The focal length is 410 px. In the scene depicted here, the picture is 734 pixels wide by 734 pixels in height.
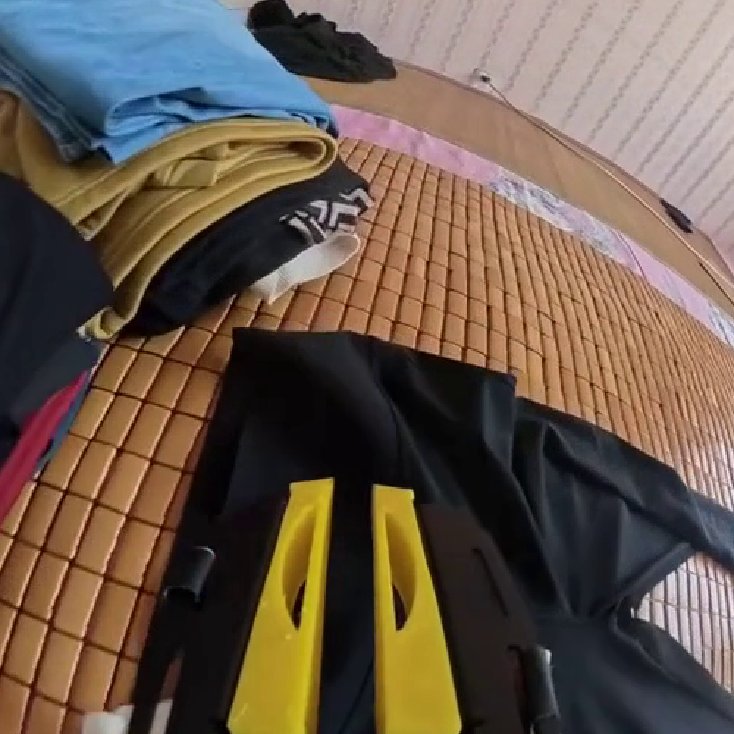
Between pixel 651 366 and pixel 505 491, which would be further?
pixel 651 366

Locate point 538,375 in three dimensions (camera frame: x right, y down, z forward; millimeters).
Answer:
(181, 2, 424)

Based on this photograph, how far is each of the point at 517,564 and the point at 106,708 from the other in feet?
0.952

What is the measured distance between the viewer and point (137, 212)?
248 mm

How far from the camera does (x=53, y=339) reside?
177 mm

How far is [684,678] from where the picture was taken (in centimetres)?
23.3

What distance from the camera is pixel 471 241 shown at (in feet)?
1.827

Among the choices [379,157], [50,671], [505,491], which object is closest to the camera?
[50,671]

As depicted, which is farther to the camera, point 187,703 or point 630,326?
point 630,326

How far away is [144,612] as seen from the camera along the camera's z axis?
187mm

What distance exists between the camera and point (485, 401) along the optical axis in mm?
339

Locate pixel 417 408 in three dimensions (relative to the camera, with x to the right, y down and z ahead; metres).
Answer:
(0.039, 0.032, 0.320)

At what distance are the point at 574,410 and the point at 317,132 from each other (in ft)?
1.167

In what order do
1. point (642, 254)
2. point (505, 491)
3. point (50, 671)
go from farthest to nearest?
1. point (642, 254)
2. point (505, 491)
3. point (50, 671)

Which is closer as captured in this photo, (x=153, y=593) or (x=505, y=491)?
(x=153, y=593)

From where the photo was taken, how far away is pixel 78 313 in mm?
192

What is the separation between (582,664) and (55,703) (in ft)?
1.174

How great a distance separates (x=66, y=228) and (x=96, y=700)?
0.862 feet

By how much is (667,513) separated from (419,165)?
0.635 meters

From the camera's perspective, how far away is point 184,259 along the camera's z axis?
0.267m

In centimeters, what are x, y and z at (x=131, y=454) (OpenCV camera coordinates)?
(-15.9, 5.1, 24.7)

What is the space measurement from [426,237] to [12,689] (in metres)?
0.589

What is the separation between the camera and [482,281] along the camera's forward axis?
1.628 feet
